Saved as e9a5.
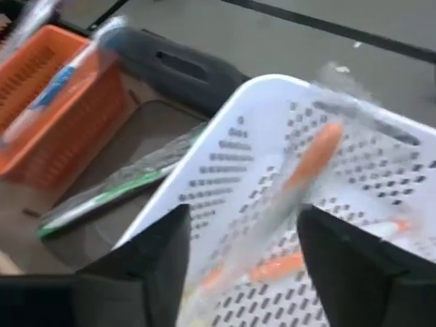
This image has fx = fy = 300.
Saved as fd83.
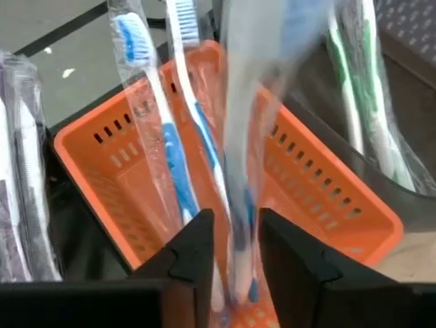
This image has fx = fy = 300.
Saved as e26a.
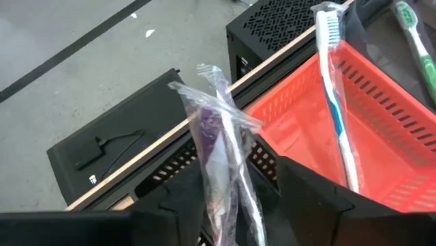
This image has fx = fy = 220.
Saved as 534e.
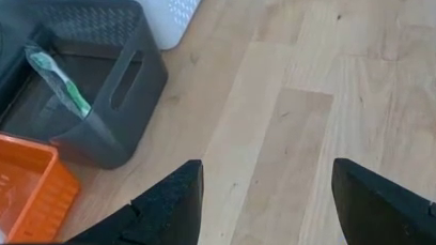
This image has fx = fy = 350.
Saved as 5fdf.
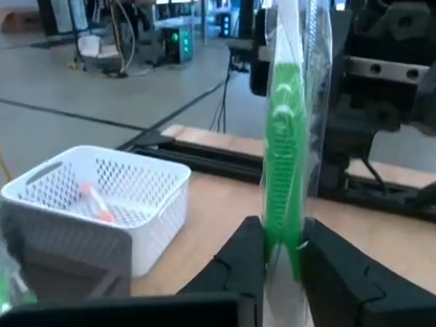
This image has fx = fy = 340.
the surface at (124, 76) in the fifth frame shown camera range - 4312 mm.
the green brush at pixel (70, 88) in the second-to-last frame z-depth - 367 mm.
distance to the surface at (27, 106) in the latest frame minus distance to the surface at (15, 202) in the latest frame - 2907 mm.
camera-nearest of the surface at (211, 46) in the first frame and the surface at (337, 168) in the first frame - The surface at (337, 168) in the first frame.
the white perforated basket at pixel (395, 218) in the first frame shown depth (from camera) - 203 mm.
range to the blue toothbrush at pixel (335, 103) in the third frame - 186 mm.
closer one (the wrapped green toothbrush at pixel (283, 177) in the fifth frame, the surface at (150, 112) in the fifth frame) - The wrapped green toothbrush at pixel (283, 177) in the fifth frame.
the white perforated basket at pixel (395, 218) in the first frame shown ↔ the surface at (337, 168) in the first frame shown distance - 51 mm.
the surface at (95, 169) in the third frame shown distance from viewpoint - 611 mm.
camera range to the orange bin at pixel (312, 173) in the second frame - 168 mm.
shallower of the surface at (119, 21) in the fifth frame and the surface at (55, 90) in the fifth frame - The surface at (55, 90) in the fifth frame.
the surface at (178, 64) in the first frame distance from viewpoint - 240 mm.
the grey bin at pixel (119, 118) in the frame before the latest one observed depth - 288 mm.
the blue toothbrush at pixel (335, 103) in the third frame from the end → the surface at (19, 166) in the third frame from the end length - 1566 mm.
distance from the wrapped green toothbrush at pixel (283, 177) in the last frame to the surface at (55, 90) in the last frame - 4075 mm.
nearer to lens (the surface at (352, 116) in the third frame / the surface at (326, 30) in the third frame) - The surface at (326, 30) in the third frame.
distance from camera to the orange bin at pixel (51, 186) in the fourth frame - 276 mm.
